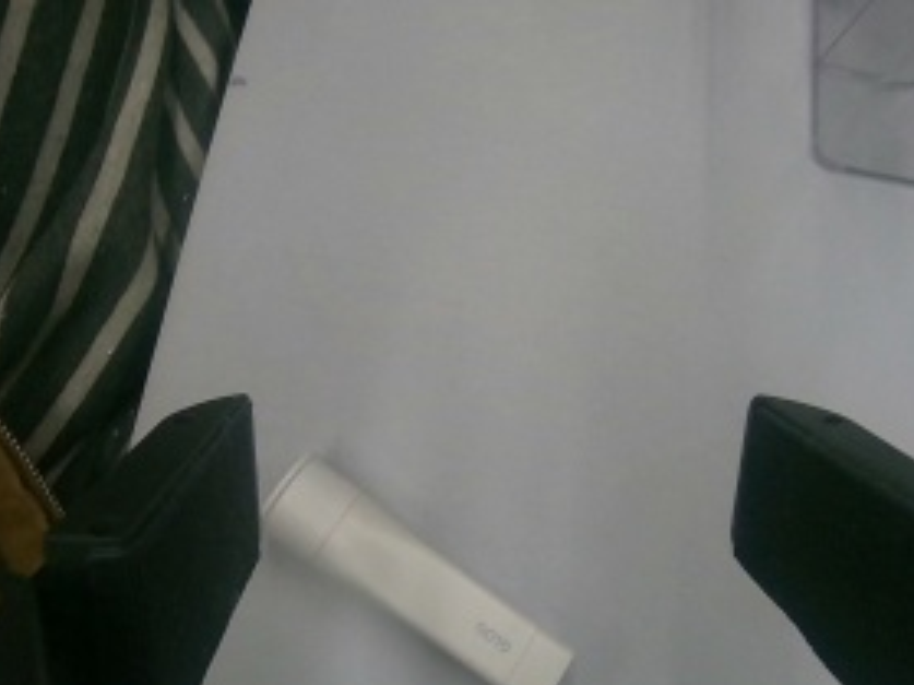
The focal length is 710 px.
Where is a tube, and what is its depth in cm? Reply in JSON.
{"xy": [417, 581], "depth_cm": 18.2}
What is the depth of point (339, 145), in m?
0.238
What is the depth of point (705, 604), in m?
0.210
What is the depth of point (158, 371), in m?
0.210
